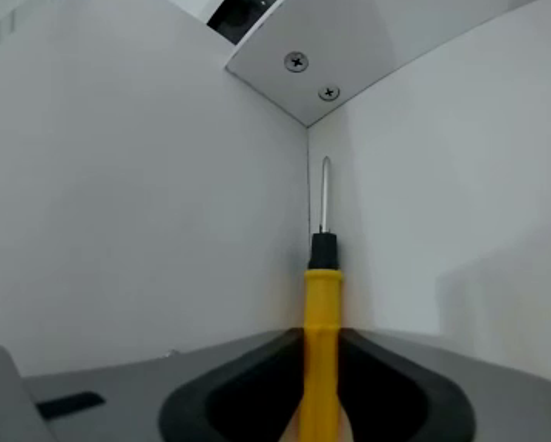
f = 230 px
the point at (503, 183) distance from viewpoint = 6.5 centimeters
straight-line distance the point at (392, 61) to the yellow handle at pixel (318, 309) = 15.7 centimeters
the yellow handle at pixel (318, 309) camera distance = 11.2 centimeters
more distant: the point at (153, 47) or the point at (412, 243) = The point at (153, 47)
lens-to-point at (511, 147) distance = 6.4 centimeters
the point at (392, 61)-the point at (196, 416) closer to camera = The point at (196, 416)
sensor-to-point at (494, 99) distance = 7.2 centimeters
